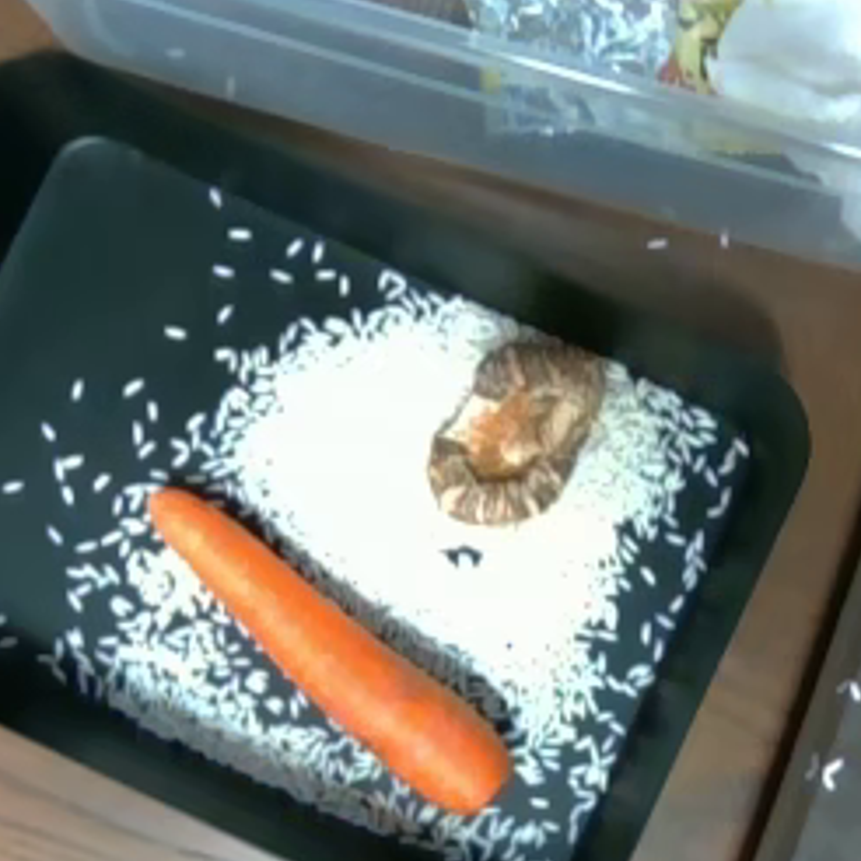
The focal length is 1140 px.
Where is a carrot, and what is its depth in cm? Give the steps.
Pixel: (379, 698)
Endpoints: (152, 498), (496, 795)
Apparent size = sqrt((496 - 152)^2 + (795 - 498)^2) = 454 px
True size: about 13.9 cm
Distance from the camera = focal length * true size / apparent size = 1140 * 13.9 / 454 = 34.9 cm
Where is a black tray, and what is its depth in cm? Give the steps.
Pixel: (54, 103)
Endpoints: (147, 793), (413, 207)
Apparent size = sqrt((413 - 147)^2 + (793 - 207)^2) = 644 px
True size: about 20.6 cm
Distance from the camera = focal length * true size / apparent size = 1140 * 20.6 / 644 = 36.5 cm
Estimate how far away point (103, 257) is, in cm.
36.9
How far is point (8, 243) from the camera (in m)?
0.368
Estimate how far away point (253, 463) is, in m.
0.364
